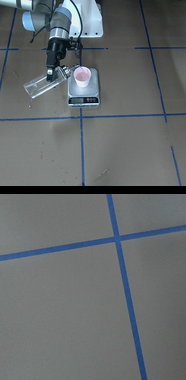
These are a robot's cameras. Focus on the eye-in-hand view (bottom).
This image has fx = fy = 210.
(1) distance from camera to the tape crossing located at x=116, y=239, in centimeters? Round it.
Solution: 38 cm.
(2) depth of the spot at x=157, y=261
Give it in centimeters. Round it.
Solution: 38 cm.
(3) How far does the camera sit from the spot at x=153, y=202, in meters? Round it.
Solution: 0.39 m.
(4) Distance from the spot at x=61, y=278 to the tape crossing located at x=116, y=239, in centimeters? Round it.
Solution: 12 cm.
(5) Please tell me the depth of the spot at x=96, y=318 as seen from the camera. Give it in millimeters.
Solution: 371 mm.
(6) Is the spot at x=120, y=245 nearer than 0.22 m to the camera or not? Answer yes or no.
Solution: No.
